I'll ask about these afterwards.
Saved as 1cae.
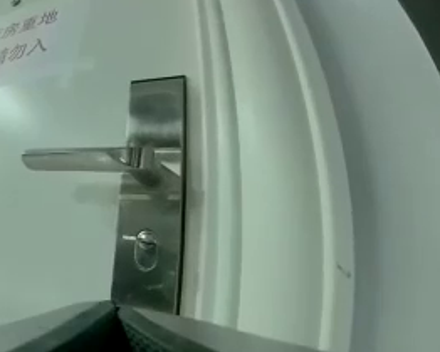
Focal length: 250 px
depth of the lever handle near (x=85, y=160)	201 millimetres
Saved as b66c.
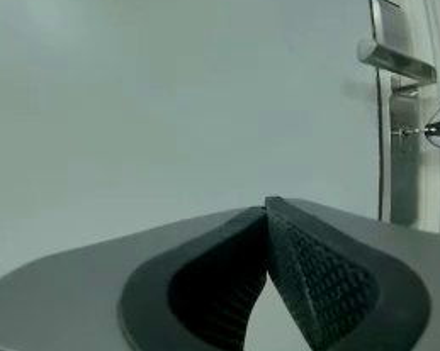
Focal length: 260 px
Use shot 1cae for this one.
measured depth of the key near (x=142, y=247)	237 millimetres
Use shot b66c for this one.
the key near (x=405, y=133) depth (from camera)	276 millimetres
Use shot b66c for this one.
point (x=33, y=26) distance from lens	164 millimetres
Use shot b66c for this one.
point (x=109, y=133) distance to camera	196 millimetres
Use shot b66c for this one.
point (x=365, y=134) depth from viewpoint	264 millimetres
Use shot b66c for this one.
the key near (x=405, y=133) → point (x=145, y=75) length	310 millimetres
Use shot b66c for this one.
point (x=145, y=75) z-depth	195 millimetres
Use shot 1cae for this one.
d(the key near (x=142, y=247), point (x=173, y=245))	32 millimetres
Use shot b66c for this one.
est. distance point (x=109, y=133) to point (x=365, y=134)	261 millimetres
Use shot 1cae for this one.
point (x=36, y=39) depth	334 millimetres
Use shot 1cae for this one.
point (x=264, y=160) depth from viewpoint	230 millimetres
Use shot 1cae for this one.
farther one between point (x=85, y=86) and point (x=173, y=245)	point (x=85, y=86)
